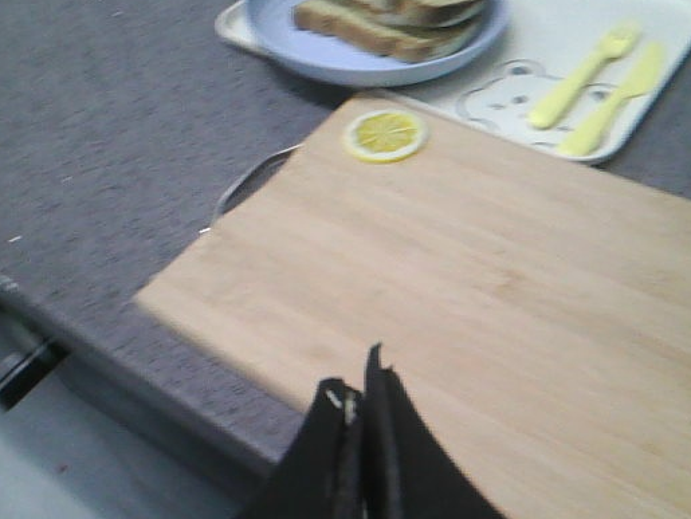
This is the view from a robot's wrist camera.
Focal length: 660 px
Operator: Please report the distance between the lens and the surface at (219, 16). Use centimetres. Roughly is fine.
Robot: Around 61 centimetres.
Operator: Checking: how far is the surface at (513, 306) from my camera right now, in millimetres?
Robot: Maybe 372 millimetres.
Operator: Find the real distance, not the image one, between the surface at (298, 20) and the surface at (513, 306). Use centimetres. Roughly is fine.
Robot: Estimated: 33 centimetres.
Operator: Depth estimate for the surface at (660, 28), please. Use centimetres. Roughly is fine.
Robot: The surface at (660, 28) sits about 56 centimetres away.
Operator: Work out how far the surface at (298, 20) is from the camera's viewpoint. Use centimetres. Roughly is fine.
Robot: That's 57 centimetres.
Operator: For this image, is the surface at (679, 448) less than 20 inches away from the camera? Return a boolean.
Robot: true
